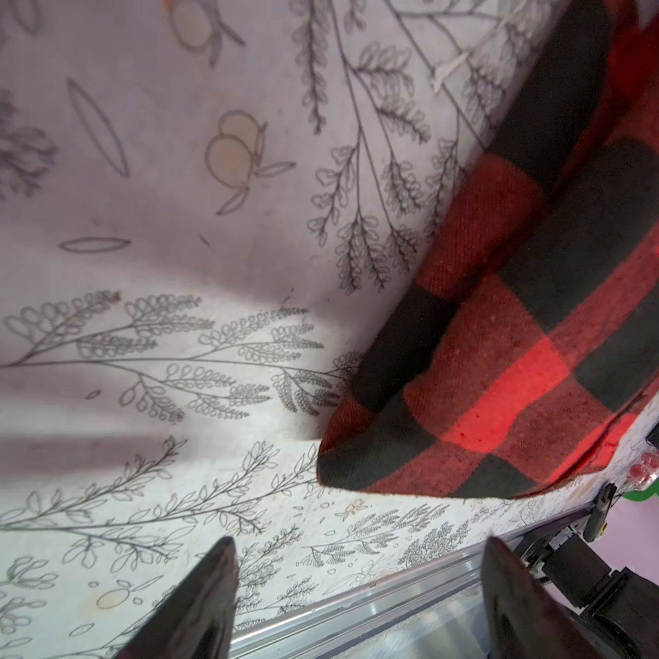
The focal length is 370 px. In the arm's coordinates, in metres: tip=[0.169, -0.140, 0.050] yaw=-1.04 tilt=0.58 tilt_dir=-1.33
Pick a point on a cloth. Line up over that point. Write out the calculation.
Cloth: pixel (562, 319)
Spot straight below the gripper: (292, 429)
Gap right in the image ≈ 0.061 m
Gap up in the image ≈ 0.045 m
Image right, in the arm's axes = (cos(yaw), sin(yaw)) = (cos(-1.04), sin(-1.04)) = (0.506, -0.862)
Image up, in the arm's axes = (-sin(yaw), cos(yaw)) = (0.862, 0.506)
Move = gap right × image right + gap up × image up = 0.061 × (0.506, -0.862) + 0.045 × (0.862, 0.506) = (0.070, -0.030) m
New position = tip + move = (0.169, -0.140) + (0.070, -0.030) = (0.239, -0.170) m
Length of the move = √(0.070² + (-0.030)²) = 0.076 m
Lined up already (within 0.02 m)? 0.076 ≥ 0.02, so no
